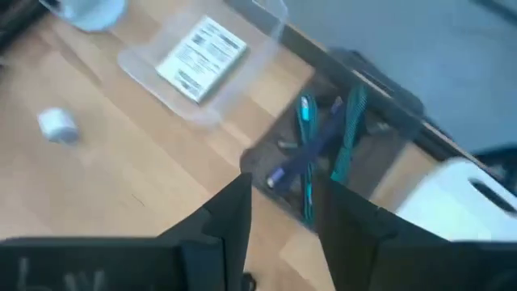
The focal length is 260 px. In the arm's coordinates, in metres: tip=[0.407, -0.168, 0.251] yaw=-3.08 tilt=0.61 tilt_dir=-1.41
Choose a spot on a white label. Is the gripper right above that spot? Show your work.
White label: pixel (196, 64)
Going straight down, the gripper lands at: (279, 205)
Error right in the image ≈ -0.116 m
Error up in the image ≈ 0.200 m
Image right, in the arm's axes = (cos(yaw), sin(yaw)) = (cos(-3.08), sin(-3.08)) = (-0.998, -0.062)
Image up, in the arm's axes = (-sin(yaw), cos(yaw)) = (0.062, -0.998)
Move = error right × image right + error up × image up = -0.116 × (-0.998, -0.062) + 0.200 × (0.062, -0.998) = (0.128, -0.192) m
New position = tip + move = (0.407, -0.168) + (0.128, -0.192) = (0.535, -0.360) m
Distance to move = √(0.128² + (-0.192)²) = 0.231 m
Lined up (within 0.02 m)? 0.231 ≥ 0.02, so no
